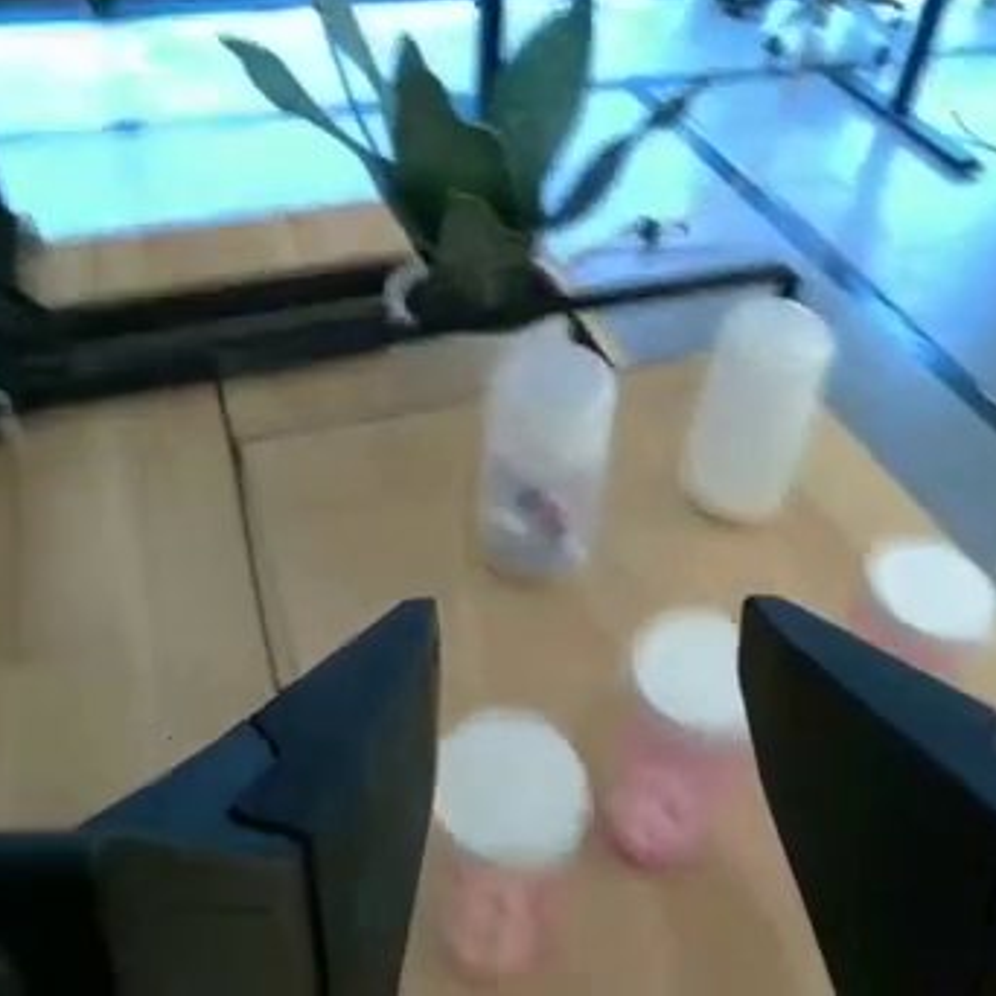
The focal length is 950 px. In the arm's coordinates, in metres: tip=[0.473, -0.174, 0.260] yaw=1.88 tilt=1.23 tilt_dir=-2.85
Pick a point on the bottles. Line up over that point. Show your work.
Bottles: at (668, 732)
Spot straight below the gripper: (560, 882)
Error right in the picture ≈ 0.021 m
Error up in the picture ≈ 0.029 m
Picture right, in the arm's axes = (cos(yaw), sin(yaw)) = (cos(1.88), sin(1.88)) = (-0.304, 0.953)
Picture up, in the arm's axes = (-sin(yaw), cos(yaw)) = (-0.953, -0.304)
Move = error right × picture right + error up × picture up = 0.021 × (-0.304, 0.953) + 0.029 × (-0.953, -0.304) = (-0.034, 0.011) m
New position = tip + move = (0.473, -0.174) + (-0.034, 0.011) = (0.439, -0.163) m
Distance to move = √((-0.034)² + 0.011²) = 0.036 m
Already lined up (within 0.02 m)? 0.036 ≥ 0.02, so no
